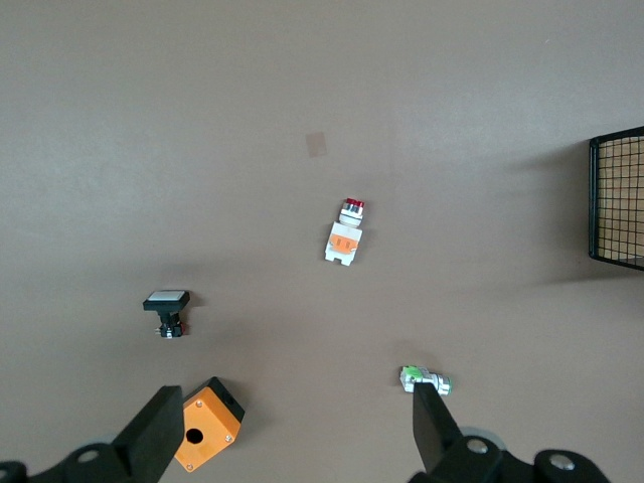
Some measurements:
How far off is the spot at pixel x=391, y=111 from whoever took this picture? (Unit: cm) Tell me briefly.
The depth is 48.9 cm.

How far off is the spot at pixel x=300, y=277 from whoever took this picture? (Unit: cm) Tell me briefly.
The depth is 51.8 cm.

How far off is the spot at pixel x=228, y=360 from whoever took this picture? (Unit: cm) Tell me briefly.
The depth is 53.5 cm.

